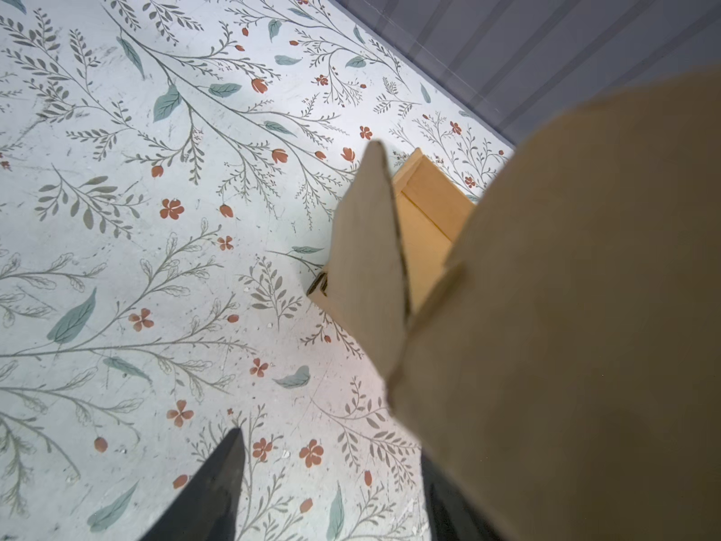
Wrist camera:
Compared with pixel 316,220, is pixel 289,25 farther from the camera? Yes
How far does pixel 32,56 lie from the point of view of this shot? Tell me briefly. Looking through the camera, pixel 32,56 is about 200 millimeters away.
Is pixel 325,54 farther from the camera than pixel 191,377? Yes
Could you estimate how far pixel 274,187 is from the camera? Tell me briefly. Pixel 274,187 sits 263 millimeters from the camera.
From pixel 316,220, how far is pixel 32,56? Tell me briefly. Pixel 32,56 lies at a distance from pixel 316,220 of about 237 millimeters.
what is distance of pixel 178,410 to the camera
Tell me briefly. The distance from the camera to pixel 178,410 is 184 millimeters.
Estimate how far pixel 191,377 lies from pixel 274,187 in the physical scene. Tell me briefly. The estimated distance from pixel 191,377 to pixel 274,187 is 157 millimeters.
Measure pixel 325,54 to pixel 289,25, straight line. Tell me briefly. The distance from pixel 325,54 to pixel 289,25 is 47 millimeters.
